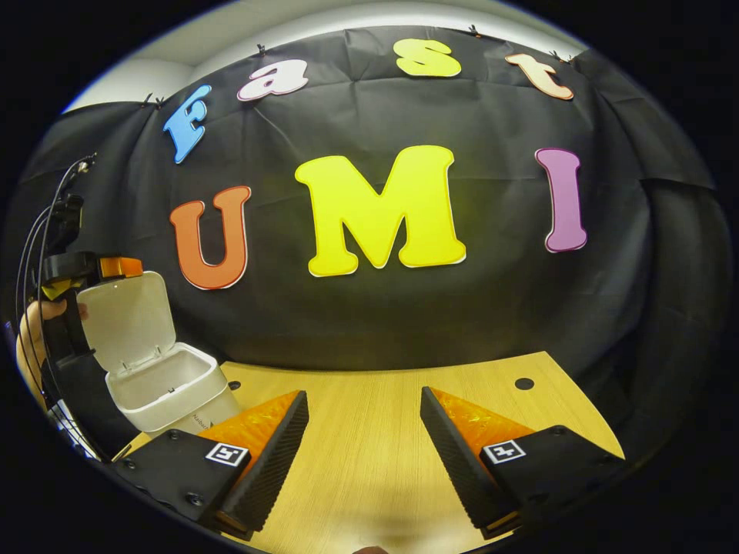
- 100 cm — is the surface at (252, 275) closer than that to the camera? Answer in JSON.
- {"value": true}
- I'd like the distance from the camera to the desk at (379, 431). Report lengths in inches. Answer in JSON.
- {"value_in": 17.8}
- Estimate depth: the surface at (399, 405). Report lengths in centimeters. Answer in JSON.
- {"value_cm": 54.1}
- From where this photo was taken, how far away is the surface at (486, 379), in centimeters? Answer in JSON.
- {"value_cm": 59.2}
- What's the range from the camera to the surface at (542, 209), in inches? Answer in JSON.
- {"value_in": 18.8}
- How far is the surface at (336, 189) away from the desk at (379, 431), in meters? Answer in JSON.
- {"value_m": 0.642}
